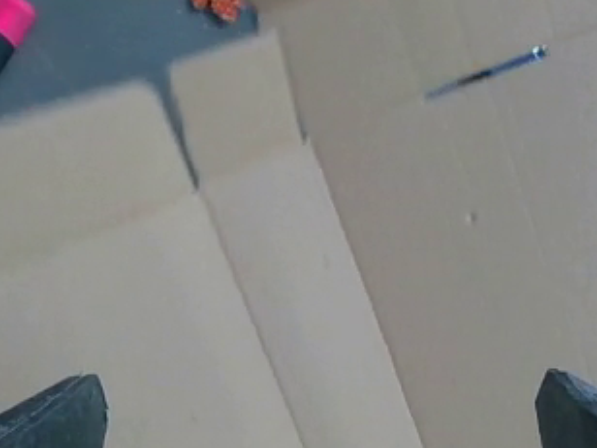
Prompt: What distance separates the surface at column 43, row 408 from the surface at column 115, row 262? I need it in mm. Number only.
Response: 230

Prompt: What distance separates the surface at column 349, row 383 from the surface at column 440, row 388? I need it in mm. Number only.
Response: 48

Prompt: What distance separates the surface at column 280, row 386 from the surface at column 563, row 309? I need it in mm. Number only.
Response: 146

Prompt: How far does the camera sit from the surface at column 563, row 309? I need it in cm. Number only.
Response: 37.0

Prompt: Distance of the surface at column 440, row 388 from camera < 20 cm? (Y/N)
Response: N

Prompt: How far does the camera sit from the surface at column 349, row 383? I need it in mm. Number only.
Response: 385

